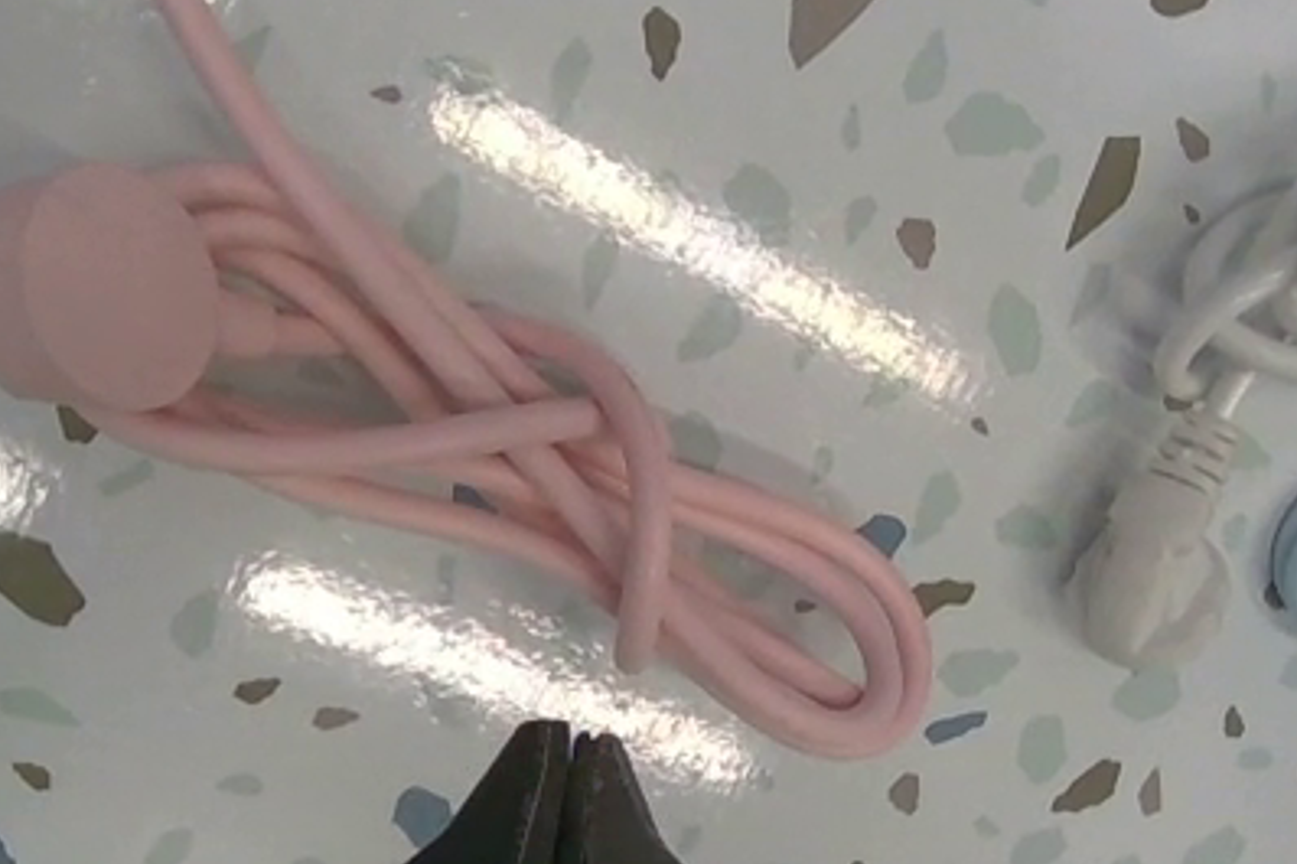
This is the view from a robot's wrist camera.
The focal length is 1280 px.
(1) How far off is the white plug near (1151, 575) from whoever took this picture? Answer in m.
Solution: Roughly 0.267 metres.
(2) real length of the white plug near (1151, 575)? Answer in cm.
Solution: Roughly 5.5 centimetres.
